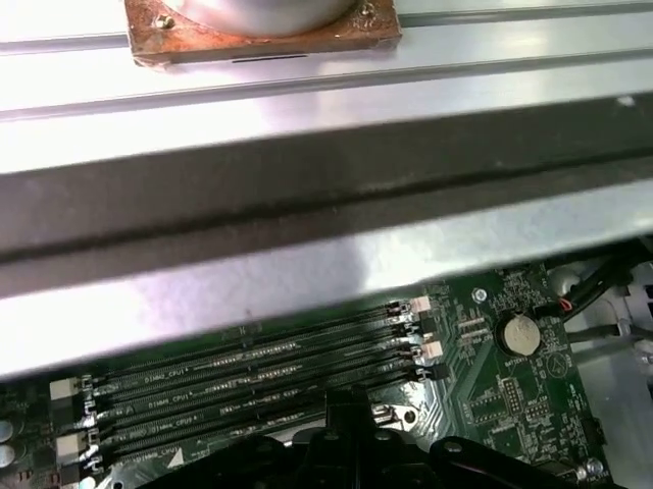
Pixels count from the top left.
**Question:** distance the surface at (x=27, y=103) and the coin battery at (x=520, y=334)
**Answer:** 27.8 centimetres.

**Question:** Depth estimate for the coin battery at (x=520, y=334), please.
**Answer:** 20.0 centimetres.

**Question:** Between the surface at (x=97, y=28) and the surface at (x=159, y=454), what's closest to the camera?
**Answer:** The surface at (x=159, y=454).

